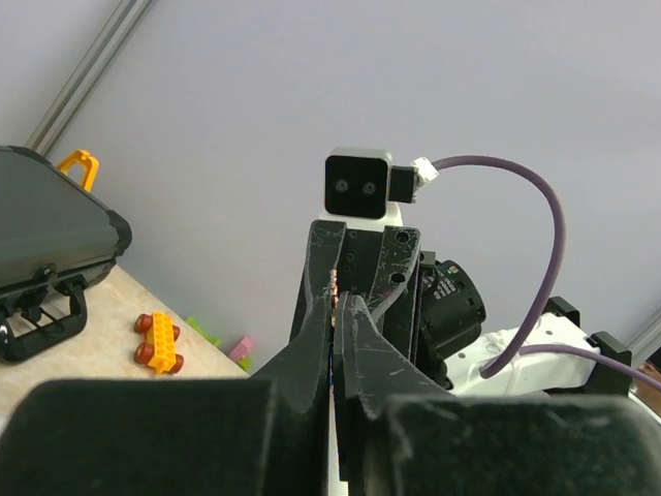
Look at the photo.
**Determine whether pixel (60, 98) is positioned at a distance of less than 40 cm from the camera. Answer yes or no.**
no

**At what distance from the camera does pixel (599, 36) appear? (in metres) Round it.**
Looks like 0.70 m.

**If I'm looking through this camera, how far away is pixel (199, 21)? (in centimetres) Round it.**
About 76 cm.

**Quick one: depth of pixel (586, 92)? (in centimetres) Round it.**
About 72 cm.

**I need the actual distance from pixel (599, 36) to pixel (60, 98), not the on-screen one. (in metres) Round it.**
I get 0.91 m.

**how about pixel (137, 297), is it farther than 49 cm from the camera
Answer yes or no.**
yes

